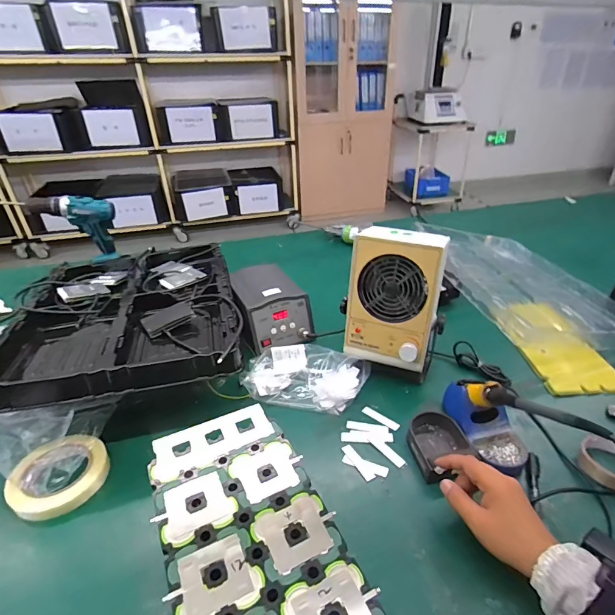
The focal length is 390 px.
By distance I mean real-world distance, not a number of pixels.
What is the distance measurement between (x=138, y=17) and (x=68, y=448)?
2.42 m

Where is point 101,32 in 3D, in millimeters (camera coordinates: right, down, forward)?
(-1085, -1454, 2166)

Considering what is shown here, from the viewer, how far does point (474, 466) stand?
0.44 m

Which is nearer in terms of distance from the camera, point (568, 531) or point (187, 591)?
point (187, 591)

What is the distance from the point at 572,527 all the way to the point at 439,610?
0.674ft

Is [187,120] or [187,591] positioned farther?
[187,120]

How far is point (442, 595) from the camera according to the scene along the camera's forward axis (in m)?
0.40

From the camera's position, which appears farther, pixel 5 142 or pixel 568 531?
pixel 5 142

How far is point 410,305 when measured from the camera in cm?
62.1

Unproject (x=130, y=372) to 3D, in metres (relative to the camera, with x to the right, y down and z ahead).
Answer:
(-0.233, 0.087, 0.525)

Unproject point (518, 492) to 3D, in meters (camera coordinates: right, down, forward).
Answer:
(0.229, 0.201, 0.412)

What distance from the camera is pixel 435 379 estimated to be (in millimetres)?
680

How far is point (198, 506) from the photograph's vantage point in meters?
0.36

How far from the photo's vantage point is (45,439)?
52.4cm

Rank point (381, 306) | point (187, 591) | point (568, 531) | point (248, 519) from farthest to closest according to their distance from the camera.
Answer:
point (381, 306)
point (568, 531)
point (248, 519)
point (187, 591)

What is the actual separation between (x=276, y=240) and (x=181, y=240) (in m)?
1.76

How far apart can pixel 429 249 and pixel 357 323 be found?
171 millimetres

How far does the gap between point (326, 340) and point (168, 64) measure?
7.519 feet

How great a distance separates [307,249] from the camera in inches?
46.85

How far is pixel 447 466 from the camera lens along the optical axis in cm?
46.3

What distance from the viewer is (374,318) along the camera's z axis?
2.127 ft

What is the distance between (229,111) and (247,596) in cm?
268.6

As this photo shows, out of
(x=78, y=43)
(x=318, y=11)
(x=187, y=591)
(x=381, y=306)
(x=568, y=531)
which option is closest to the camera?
(x=187, y=591)
